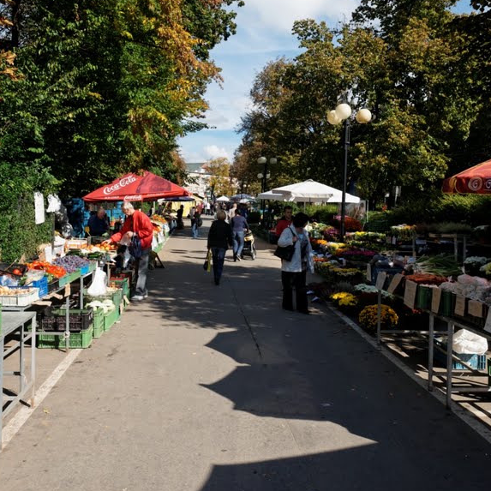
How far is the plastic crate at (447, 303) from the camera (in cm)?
604.3
